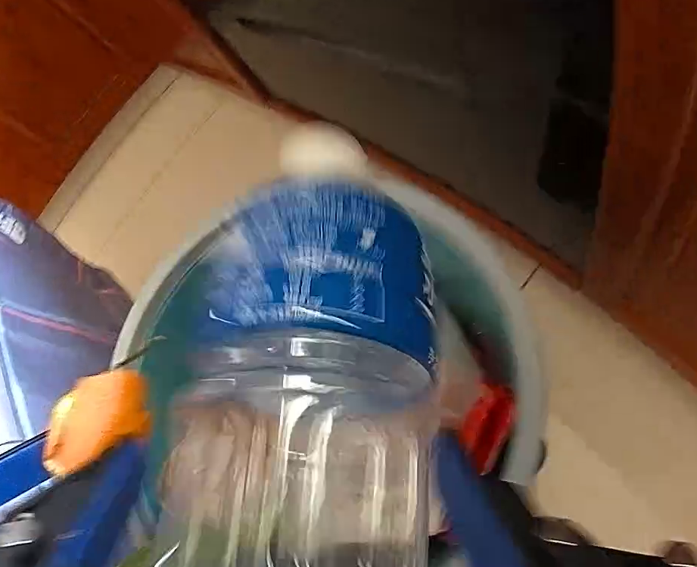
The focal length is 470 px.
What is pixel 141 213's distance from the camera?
3.105ft

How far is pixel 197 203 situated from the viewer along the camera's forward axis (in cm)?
88.4

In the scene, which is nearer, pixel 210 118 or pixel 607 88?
pixel 607 88

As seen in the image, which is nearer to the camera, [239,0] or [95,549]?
[95,549]

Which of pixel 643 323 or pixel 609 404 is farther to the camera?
pixel 609 404

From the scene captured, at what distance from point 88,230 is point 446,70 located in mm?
972

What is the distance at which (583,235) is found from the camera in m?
0.40

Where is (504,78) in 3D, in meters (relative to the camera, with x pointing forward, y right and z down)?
(0.295, 0.113, -0.145)

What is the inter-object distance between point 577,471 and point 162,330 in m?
0.49

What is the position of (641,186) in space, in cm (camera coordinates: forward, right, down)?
(26.8, 20.1, -6.9)

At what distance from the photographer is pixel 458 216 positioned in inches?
8.01

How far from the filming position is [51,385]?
27.6 cm

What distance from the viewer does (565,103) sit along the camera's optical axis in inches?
10.49

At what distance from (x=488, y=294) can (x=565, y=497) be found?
43.4cm

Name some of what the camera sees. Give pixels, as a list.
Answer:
- blurred bottle (303,407)

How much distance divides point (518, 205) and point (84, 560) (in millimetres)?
481

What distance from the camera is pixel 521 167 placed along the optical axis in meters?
0.39

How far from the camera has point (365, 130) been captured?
0.61 meters
